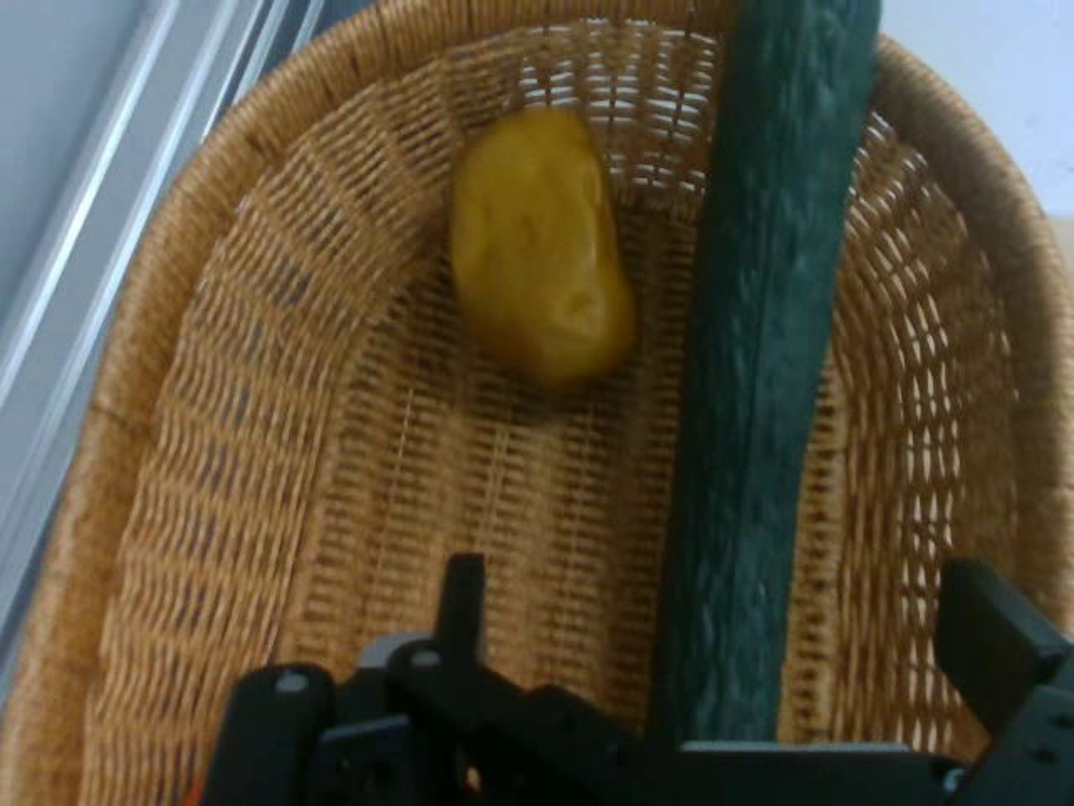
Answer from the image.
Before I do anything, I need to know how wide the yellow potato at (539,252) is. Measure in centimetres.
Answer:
About 5.4 centimetres across.
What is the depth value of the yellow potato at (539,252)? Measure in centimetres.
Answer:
It's roughly 31.4 centimetres from the lens.
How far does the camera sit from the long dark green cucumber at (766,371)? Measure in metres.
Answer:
0.268 metres or so.
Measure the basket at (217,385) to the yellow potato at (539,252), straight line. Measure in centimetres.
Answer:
Close to 11.0 centimetres.
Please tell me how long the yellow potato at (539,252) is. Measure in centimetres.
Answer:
I'd say 8.9 centimetres.
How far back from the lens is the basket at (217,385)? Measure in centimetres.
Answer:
32.1 centimetres or so.
